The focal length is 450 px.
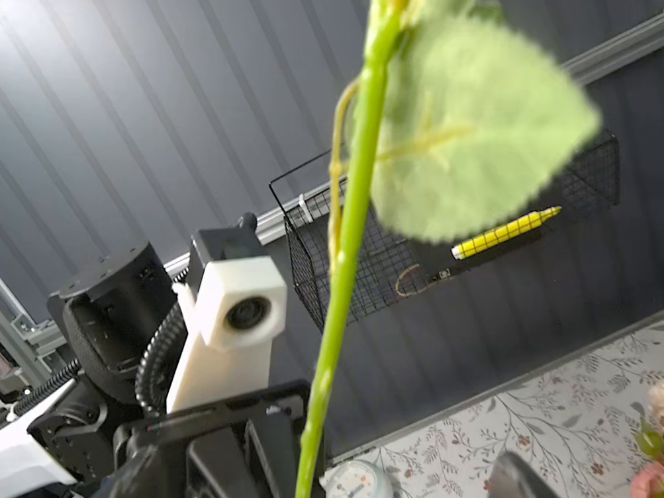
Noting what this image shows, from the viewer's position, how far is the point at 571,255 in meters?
0.69

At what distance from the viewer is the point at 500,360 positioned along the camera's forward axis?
75.2 centimetres

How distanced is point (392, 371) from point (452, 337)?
11.0 cm

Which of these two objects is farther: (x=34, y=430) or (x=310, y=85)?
(x=310, y=85)

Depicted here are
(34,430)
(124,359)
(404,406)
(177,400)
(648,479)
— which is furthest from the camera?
(404,406)

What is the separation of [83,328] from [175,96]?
392 mm

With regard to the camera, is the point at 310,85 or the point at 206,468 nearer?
the point at 206,468

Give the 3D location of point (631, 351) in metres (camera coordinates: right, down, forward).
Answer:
(0.428, 0.135, 0.649)

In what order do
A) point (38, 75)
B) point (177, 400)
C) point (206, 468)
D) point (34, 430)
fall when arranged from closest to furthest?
1. point (206, 468)
2. point (177, 400)
3. point (34, 430)
4. point (38, 75)

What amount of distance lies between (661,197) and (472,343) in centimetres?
34.7

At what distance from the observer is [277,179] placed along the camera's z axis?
581 mm

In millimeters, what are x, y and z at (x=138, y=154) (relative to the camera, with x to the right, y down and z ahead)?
(-259, -120, 588)

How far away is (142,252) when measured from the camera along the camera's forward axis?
0.867 ft

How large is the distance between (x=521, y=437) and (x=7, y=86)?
2.611 ft

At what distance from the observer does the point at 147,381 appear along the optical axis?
239 millimetres

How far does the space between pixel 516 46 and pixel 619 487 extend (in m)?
0.62

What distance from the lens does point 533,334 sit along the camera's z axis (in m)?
0.74

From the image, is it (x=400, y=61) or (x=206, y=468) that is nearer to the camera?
(x=400, y=61)

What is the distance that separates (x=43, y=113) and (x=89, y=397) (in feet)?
1.40

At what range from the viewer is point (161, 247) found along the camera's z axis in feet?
2.10

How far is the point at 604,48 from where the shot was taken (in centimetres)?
56.5

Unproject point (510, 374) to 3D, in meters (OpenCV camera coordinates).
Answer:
(0.300, 0.195, 0.764)

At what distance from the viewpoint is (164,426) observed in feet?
0.68
